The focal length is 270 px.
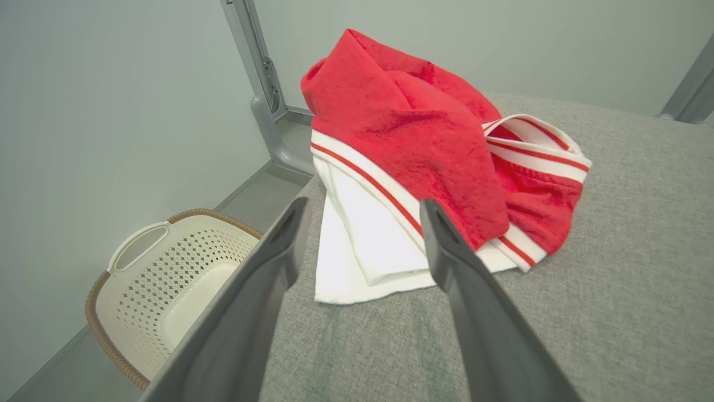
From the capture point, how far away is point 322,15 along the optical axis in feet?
2.168

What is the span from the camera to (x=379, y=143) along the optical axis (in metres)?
0.177

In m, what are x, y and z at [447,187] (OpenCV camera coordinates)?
(0.055, -0.003, 0.164)

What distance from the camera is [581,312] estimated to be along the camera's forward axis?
5.35 inches

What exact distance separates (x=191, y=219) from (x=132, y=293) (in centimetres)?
15.8

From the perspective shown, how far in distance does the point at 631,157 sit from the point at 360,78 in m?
0.228

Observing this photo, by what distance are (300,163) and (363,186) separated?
0.515m

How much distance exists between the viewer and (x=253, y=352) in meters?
0.063

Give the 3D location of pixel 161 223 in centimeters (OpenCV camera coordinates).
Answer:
(-35.4, 5.4, 48.7)

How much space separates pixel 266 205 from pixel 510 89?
2.050ft

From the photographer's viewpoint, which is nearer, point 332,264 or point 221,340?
point 221,340

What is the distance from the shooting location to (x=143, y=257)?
1.548 ft

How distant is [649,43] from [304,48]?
0.730 meters

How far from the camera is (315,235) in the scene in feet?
0.644

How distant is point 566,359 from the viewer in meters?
0.124

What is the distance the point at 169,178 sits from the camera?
479 millimetres

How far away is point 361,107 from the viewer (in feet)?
0.620

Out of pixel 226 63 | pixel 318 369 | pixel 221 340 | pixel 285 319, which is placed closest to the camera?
pixel 221 340

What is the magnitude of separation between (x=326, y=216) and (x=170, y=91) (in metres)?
0.412

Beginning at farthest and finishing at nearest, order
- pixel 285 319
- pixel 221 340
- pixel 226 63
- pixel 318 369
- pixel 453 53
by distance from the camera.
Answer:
1. pixel 453 53
2. pixel 226 63
3. pixel 285 319
4. pixel 318 369
5. pixel 221 340

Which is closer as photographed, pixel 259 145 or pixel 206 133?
pixel 206 133

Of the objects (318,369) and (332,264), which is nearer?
(318,369)

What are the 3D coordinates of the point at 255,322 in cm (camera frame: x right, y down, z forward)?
(-2.4, 3.1, 6.5)
